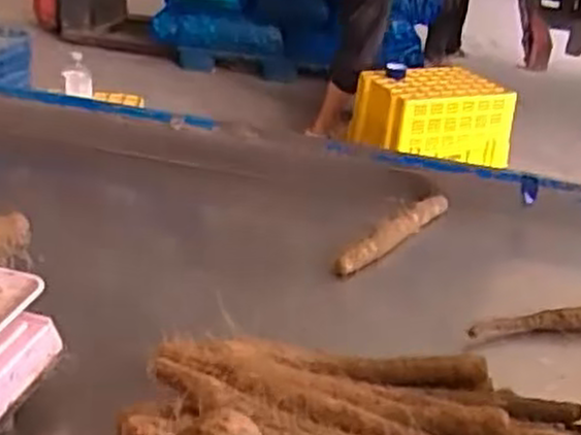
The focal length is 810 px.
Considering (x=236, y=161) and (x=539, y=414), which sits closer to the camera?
(x=539, y=414)

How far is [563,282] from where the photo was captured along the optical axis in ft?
4.038

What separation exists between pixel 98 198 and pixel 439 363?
784 millimetres

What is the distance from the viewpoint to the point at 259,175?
133.8 centimetres

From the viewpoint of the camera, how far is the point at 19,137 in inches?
54.67

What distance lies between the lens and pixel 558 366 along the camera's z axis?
2.992 feet

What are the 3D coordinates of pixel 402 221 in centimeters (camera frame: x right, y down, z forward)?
(16.1, 0.5, 115.4)

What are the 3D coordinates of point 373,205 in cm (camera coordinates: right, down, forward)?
(13.7, -2.0, 133.6)

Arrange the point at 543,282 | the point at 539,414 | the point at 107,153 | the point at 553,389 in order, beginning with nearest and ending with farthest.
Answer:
the point at 539,414
the point at 553,389
the point at 543,282
the point at 107,153

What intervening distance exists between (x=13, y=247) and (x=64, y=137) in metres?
0.652

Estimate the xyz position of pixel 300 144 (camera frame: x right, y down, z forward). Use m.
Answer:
(0.017, -0.116, 1.288)

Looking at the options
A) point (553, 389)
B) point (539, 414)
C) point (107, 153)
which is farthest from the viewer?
point (107, 153)

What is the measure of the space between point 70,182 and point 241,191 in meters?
0.300

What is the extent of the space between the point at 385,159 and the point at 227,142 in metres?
0.254

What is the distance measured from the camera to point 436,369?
0.799m

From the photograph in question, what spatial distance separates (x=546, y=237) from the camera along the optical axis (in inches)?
49.95

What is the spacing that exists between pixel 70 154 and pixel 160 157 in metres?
0.156

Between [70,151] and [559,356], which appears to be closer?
[559,356]

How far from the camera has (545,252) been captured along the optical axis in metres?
1.263

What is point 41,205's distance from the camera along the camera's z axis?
1441 millimetres

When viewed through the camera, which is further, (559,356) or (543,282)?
(543,282)

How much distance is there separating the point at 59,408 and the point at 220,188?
0.617m

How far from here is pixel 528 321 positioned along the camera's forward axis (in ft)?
3.227
